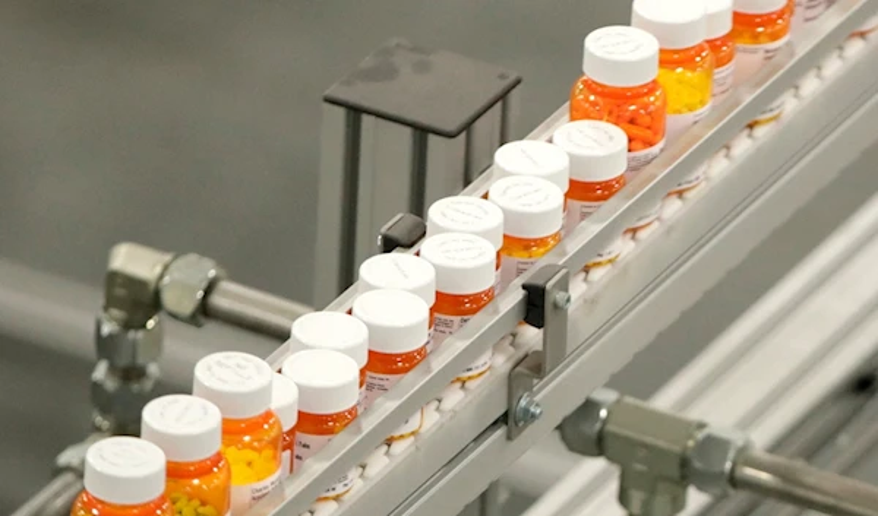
Prompt: Tell me how far it is between the translucent plastic bottle at (392, 344) and the pill bottle at (624, 89). In m, please. Number only.
Response: 0.23

Prompt: ok so the pill bottle at (624, 89) and the surface at (774, 315), which one is further away from the camera in this shot
Response: surface at (774, 315)

Prompt: The orange pill bottle at (324, 405) — depth, in m? Number only.
Response: 1.31

Prompt: Of the translucent plastic bottle at (392, 344) and the metal tube at (253, 309), is the latter farther from the camera? Yes or no?
Response: Yes.

Prompt: How far would I have to move to get from the metal tube at (253, 309) to the surface at (846, 424) in a straight line, in m? Number only.
Response: 0.64

Prompt: How far into the scene is the metal clamp at (553, 344), counting from the camera, in m? Number only.
Response: 1.40

Prompt: The orange pill bottle at (324, 405) and the metal clamp at (553, 344): distance, in m? Number only.
Response: 0.15

Prompt: hey which is further back, the surface at (779, 29) or the white bottle cap at (125, 471)
Response: surface at (779, 29)

